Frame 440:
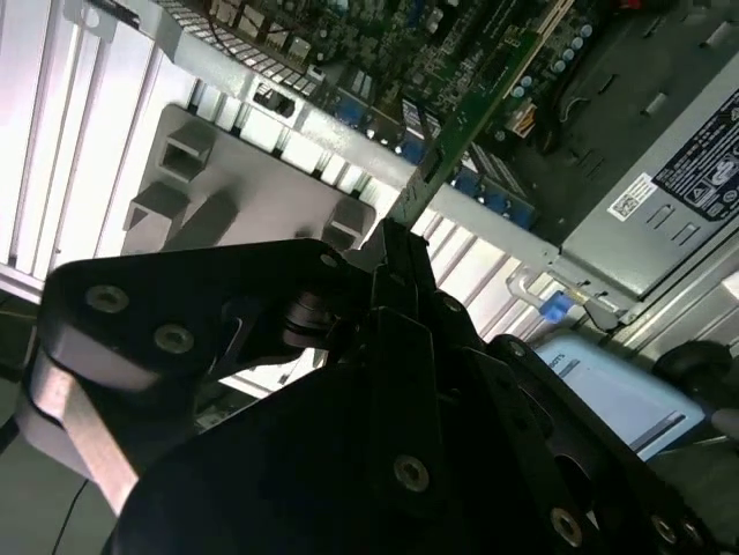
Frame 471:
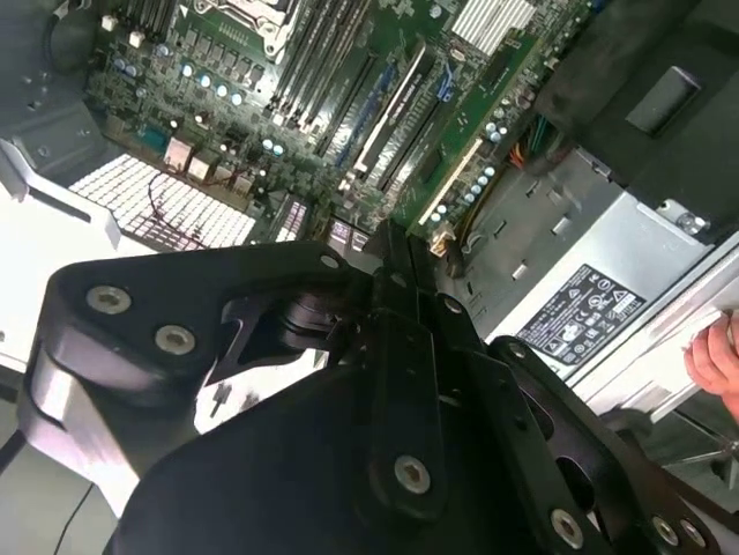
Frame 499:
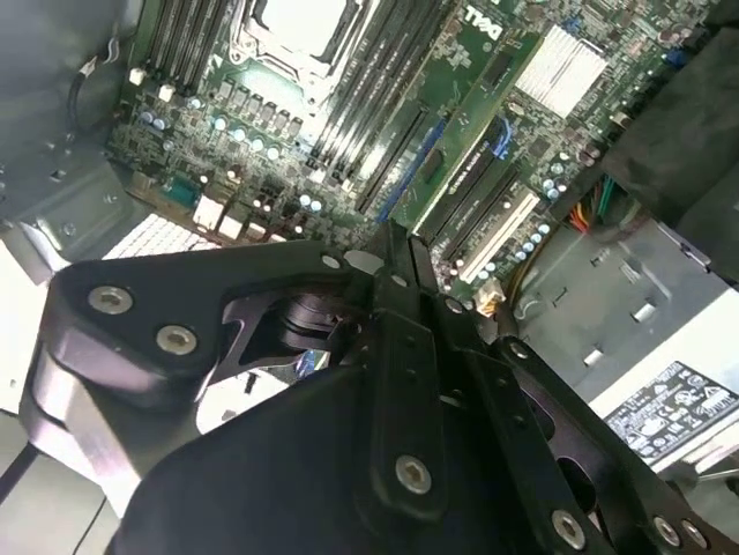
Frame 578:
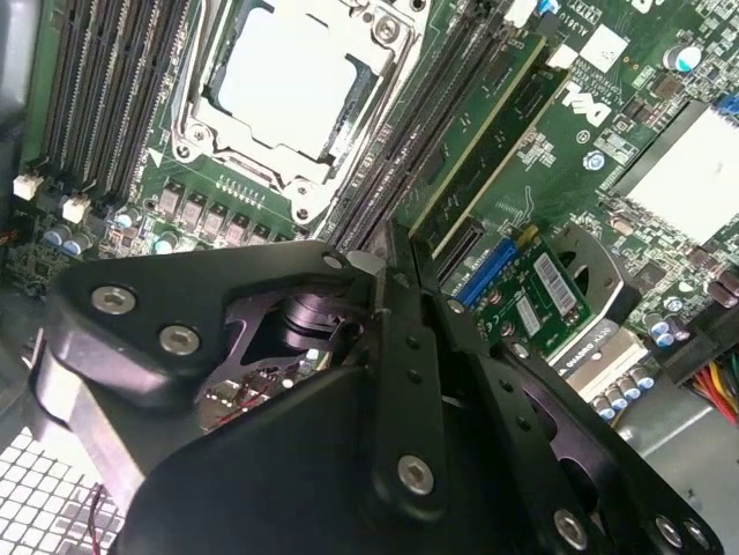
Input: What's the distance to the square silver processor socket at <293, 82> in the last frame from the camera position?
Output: That's 16.9 cm.
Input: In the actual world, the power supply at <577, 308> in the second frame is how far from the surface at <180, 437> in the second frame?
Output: Straight line: 25.9 cm.
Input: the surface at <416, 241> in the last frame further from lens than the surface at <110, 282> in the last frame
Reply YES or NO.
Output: YES
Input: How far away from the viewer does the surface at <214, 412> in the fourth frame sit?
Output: The depth is 23.8 cm.
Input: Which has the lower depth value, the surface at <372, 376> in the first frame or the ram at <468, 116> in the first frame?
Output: I'd say the surface at <372, 376> in the first frame.
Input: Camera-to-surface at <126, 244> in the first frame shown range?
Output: Its depth is about 45.5 cm.
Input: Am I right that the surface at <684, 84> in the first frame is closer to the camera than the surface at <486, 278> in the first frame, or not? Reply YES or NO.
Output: YES
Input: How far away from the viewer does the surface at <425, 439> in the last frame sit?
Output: The depth is 7.2 cm.
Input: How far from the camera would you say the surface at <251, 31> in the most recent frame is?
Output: It's roughly 16.1 cm from the lens.
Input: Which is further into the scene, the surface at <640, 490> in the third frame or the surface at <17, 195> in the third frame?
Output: The surface at <17, 195> in the third frame, by depth.
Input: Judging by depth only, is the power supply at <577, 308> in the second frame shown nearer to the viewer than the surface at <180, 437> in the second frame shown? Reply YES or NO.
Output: NO
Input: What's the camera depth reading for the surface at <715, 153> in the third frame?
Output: The surface at <715, 153> in the third frame sits about 22.4 cm away.
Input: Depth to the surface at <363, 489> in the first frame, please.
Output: Maybe 6.6 cm.
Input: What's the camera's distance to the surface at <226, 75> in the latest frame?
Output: About 16.9 cm.
